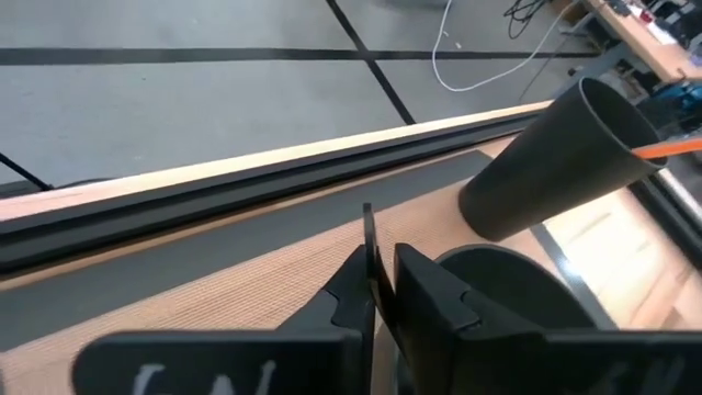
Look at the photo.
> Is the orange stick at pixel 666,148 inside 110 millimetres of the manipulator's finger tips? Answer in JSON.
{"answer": false}
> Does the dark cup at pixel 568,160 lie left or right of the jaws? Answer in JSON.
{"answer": "right"}
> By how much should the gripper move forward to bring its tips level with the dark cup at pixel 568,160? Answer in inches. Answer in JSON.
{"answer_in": 5}
